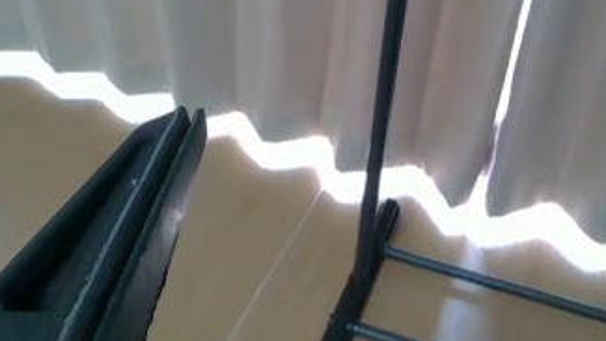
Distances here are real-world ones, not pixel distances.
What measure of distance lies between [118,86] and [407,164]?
0.595 m

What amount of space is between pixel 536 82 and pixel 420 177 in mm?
297

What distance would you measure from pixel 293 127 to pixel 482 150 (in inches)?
14.10

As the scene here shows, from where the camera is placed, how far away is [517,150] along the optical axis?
3.098 feet

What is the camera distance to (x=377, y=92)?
0.706 metres

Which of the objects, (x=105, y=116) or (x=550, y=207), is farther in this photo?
(x=105, y=116)

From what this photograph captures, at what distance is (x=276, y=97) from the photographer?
110.4 centimetres

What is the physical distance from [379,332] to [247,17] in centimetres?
56.7

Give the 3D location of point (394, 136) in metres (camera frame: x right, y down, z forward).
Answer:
(0.161, -0.060, 1.054)

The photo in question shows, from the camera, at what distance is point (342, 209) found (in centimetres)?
106.3

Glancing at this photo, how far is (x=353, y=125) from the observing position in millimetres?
1050

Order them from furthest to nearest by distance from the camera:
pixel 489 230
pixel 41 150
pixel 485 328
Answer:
1. pixel 41 150
2. pixel 489 230
3. pixel 485 328

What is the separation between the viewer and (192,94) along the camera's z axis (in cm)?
119.0

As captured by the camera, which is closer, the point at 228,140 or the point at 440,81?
the point at 440,81

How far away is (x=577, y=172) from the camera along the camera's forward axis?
943 mm

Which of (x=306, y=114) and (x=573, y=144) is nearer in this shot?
(x=573, y=144)

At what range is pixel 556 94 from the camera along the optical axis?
0.873 m

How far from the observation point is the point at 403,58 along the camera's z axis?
956 mm

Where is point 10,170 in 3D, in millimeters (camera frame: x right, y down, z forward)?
(-513, -2, 1143)

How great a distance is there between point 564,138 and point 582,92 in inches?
3.47

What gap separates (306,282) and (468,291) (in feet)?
0.832

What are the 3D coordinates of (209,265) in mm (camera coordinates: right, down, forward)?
(-142, 146, 975)

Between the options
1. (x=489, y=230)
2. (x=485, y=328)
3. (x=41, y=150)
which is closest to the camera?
(x=485, y=328)
